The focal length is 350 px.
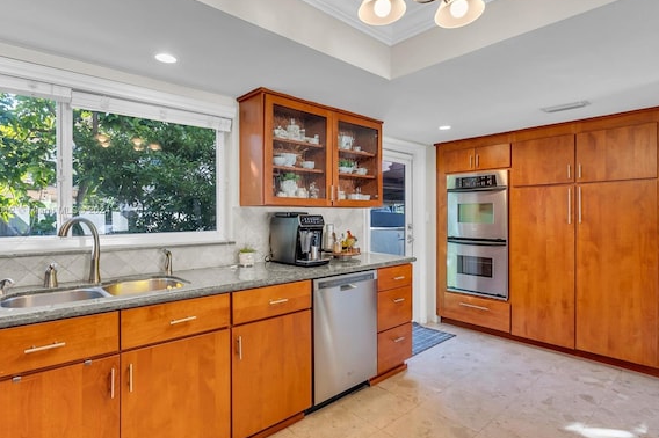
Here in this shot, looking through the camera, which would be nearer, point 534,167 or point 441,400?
point 441,400

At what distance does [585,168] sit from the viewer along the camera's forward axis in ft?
10.2

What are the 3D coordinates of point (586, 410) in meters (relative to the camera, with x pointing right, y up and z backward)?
(1.72, -1.28, -2.38)

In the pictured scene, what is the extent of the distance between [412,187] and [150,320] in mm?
3294

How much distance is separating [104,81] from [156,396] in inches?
70.5

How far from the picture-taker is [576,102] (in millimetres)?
2674

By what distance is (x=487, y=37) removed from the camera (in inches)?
69.3

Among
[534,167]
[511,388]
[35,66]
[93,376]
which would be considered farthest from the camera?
[534,167]

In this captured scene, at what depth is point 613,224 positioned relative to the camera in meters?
2.99

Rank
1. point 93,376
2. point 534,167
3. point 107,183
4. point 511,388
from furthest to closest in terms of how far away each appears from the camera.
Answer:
point 534,167
point 511,388
point 107,183
point 93,376

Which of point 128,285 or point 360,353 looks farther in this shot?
point 360,353

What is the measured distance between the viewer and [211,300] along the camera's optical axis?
1.88 metres

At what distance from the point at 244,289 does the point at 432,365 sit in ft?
6.43

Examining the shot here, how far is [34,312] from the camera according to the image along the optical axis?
1.41 meters

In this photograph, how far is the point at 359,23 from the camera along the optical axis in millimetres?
2004

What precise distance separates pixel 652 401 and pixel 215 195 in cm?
345

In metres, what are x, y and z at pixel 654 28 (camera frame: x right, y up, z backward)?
(1.49, 0.87, -1.58)

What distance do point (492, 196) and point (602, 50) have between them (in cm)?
201

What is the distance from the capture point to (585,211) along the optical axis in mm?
3133

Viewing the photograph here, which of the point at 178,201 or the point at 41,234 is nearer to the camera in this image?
the point at 41,234

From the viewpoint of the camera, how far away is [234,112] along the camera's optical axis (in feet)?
8.70

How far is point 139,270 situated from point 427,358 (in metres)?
2.50

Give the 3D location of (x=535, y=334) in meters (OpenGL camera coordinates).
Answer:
(2.00, -1.12, -3.45)
